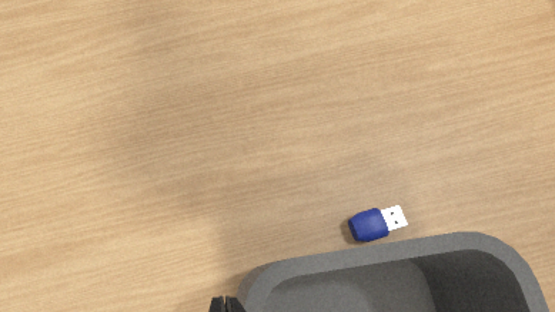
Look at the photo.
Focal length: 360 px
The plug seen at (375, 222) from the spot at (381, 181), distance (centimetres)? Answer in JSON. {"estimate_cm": 3.0}
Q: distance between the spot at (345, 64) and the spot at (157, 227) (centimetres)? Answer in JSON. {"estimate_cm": 15.8}
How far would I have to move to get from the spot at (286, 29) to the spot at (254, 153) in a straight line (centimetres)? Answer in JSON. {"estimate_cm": 9.1}
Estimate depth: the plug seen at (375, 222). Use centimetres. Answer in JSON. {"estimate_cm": 20.7}
